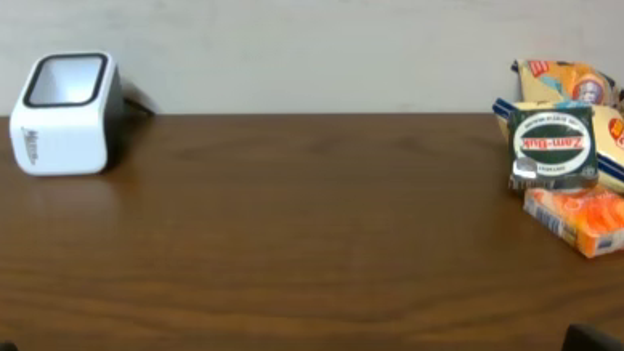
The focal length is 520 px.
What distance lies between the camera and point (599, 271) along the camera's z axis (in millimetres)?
377

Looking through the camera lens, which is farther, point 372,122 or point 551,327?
point 372,122

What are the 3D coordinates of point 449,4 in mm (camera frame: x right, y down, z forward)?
(144, -180, 560)

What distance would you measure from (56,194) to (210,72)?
221 mm

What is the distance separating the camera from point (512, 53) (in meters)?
0.59

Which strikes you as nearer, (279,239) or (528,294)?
(528,294)

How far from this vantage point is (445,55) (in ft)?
1.93

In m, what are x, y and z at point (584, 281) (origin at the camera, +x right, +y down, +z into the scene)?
(0.189, 0.074, 0.368)

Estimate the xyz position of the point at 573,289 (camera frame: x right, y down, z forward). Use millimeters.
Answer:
(178, 78, 361)

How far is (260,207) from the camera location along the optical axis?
0.45 meters

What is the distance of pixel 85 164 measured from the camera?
48.3 cm

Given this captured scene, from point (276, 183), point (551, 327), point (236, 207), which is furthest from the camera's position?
point (276, 183)

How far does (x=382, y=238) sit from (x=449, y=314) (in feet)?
0.29

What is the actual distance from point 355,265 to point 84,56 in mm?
351

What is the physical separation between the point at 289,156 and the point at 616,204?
285 millimetres

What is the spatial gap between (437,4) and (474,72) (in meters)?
0.09

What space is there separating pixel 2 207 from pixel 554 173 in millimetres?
467

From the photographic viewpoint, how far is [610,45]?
587 millimetres

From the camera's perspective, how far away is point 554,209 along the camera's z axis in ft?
1.35

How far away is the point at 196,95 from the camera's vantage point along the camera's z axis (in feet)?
1.99

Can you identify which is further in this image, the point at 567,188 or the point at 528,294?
the point at 567,188

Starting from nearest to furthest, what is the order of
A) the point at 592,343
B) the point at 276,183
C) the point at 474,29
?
the point at 592,343 → the point at 276,183 → the point at 474,29

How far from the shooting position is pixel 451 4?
0.56 meters
